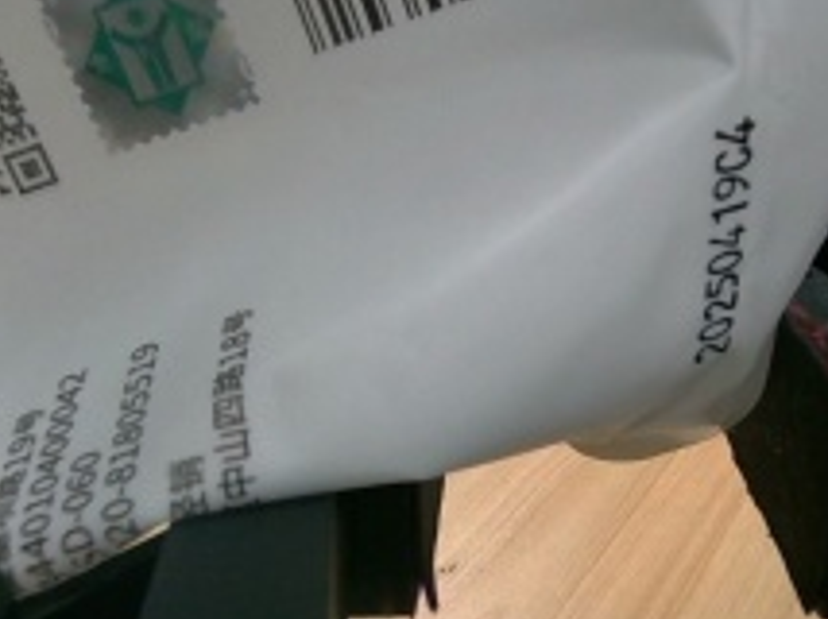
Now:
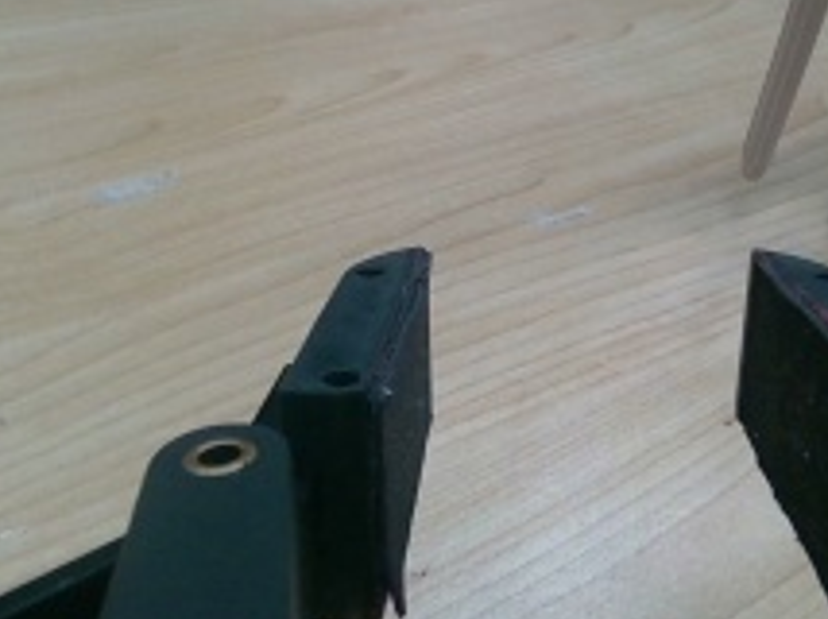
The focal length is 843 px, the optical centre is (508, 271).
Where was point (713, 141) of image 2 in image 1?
out of view
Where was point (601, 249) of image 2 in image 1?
out of view
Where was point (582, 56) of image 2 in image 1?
out of view
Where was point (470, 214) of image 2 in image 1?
out of view
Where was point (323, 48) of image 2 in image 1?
out of view
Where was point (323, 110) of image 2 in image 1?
out of view
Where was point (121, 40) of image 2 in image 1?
out of view
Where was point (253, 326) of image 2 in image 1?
out of view
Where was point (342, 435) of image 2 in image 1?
on the gripper
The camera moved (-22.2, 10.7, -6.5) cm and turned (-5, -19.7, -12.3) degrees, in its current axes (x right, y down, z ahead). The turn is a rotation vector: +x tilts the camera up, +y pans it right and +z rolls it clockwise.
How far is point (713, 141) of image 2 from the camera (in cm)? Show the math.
Same point in image 1: out of view, so can't triangulate
Depth ≈ 29.4 cm
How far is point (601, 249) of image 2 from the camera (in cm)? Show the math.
Same point in image 1: out of view, so can't triangulate
Depth ≈ 23.7 cm
